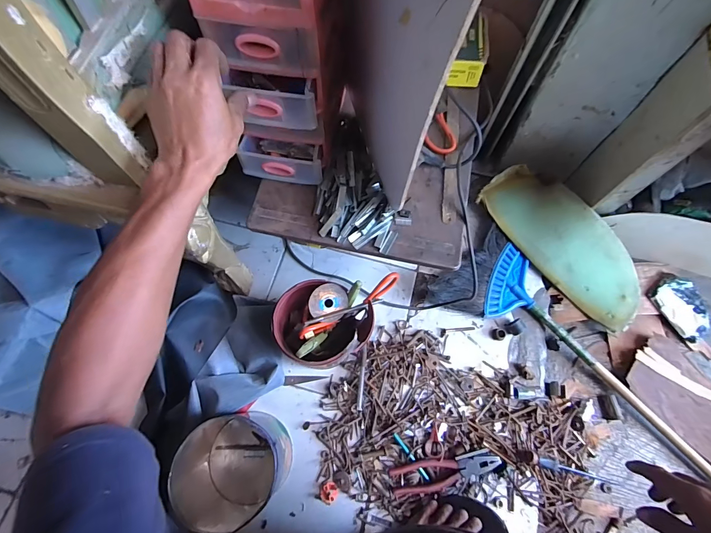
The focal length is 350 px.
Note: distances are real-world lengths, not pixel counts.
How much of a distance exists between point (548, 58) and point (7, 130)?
787 millimetres

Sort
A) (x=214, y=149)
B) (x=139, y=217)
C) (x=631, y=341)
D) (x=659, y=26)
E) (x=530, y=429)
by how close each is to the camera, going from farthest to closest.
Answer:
(x=631, y=341)
(x=530, y=429)
(x=659, y=26)
(x=214, y=149)
(x=139, y=217)

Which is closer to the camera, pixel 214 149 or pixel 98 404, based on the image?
pixel 98 404

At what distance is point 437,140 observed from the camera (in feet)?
1.953

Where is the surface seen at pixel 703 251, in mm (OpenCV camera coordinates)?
(738, -31, 732)

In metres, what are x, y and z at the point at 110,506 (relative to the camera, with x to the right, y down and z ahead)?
(-0.149, 0.146, 0.210)

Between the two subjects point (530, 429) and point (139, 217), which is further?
point (530, 429)

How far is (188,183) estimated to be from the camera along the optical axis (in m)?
0.329

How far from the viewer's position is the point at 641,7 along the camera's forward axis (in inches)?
19.71

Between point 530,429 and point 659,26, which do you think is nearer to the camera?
point 659,26

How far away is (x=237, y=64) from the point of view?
0.406 metres

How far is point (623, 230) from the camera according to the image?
0.776 m

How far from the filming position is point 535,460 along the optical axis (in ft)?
1.991

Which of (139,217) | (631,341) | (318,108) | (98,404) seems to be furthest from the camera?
(631,341)

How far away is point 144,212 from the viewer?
1.031ft

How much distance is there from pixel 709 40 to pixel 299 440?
0.898m

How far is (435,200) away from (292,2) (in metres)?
0.326

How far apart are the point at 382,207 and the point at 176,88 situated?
1.004 ft

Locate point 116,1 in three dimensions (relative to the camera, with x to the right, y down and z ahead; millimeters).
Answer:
(-246, -273, 355)

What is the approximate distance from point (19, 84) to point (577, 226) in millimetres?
857

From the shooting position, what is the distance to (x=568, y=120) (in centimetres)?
68.8

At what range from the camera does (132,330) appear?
296 mm

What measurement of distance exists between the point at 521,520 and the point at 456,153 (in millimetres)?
642
